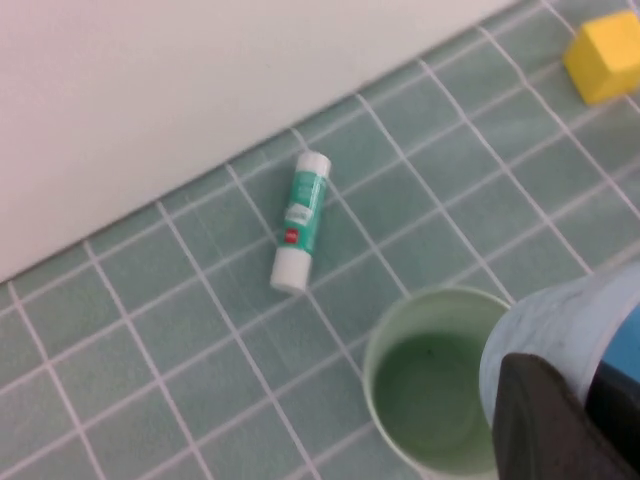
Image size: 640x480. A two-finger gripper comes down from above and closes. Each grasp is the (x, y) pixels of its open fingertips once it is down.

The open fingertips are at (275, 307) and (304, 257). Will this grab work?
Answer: No

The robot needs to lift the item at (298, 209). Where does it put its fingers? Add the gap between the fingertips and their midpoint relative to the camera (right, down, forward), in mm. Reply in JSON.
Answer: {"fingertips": [[269, 217], [337, 229]], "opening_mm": 41, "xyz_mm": [-12, -14, 362]}

